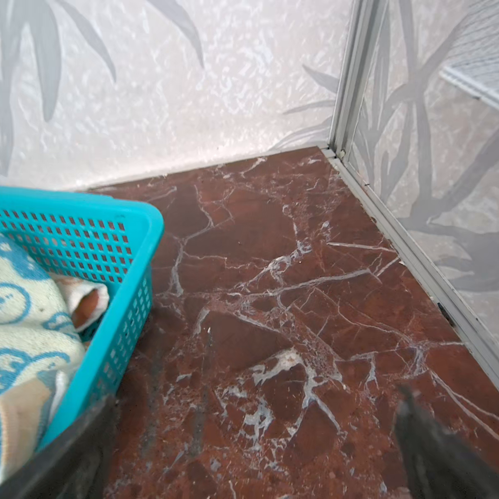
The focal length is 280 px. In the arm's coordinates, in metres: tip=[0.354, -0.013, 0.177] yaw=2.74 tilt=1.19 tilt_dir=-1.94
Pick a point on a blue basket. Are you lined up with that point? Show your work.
Blue basket: pixel (91, 236)
Going straight down, the gripper lands at: (261, 470)
Error right in the image ≈ -0.164 m
Error up in the image ≈ 0.175 m
Image right, in the arm's axes = (cos(yaw), sin(yaw)) = (cos(2.74), sin(2.74)) = (-0.920, 0.391)
Image up, in the arm's axes = (-sin(yaw), cos(yaw)) = (-0.391, -0.920)
Move = error right × image right + error up × image up = -0.164 × (-0.920, 0.391) + 0.175 × (-0.391, -0.920) = (0.082, -0.225) m
New position = tip + move = (0.354, -0.013) + (0.082, -0.225) = (0.436, -0.238) m
Length of the move = √(0.082² + (-0.225)²) = 0.239 m
Lined up (within 0.02 m)? 0.239 ≥ 0.02, so no
